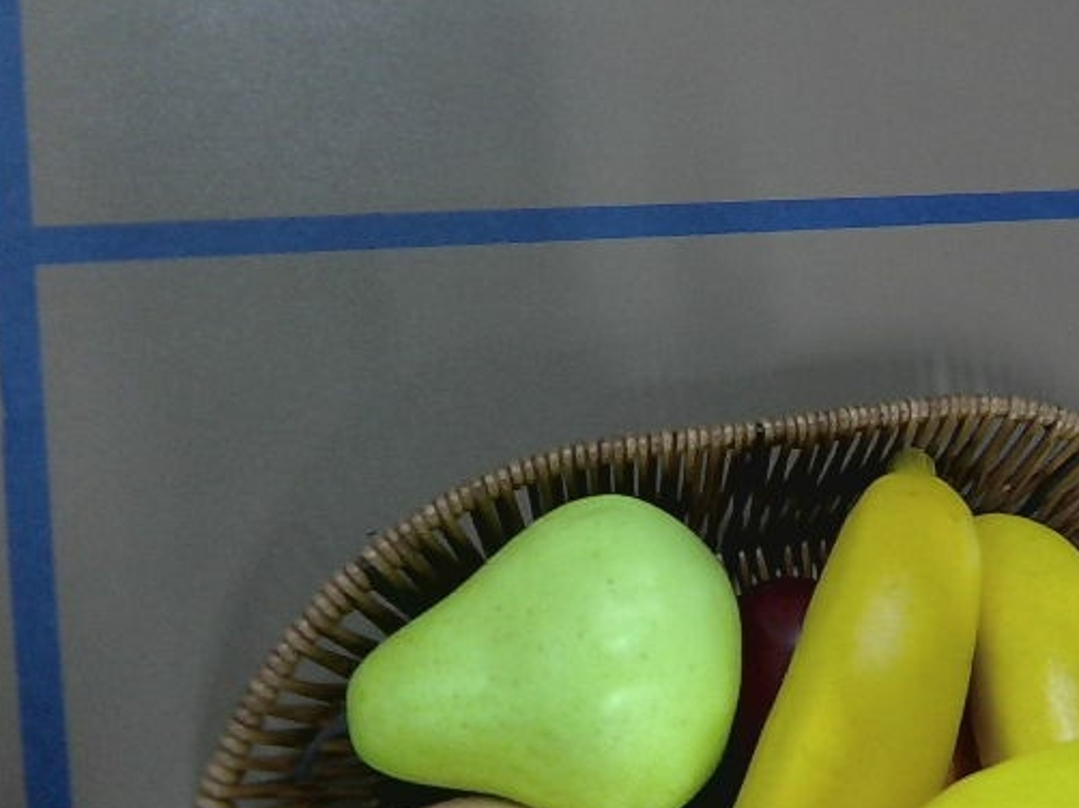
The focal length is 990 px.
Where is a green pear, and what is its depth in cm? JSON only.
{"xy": [566, 688], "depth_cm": 20.9}
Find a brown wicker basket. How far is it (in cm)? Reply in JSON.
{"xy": [766, 491], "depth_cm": 27.5}
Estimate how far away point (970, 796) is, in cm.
18.0
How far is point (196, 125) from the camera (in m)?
0.267
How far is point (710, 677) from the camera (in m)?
0.216
